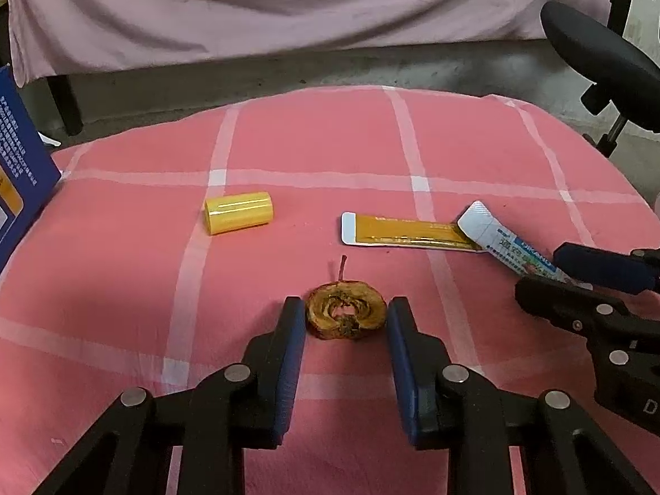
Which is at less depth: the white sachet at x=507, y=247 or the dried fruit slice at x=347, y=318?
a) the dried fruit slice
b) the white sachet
a
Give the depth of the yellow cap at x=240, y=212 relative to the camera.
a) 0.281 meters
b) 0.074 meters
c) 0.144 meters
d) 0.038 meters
c
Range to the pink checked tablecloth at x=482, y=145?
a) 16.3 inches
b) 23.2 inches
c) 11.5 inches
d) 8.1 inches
d
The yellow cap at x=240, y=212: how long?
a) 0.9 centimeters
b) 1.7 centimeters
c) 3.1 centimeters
c
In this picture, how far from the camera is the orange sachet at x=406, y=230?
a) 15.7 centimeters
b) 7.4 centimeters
a
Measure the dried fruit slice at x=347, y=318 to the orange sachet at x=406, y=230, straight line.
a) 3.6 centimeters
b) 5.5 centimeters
b
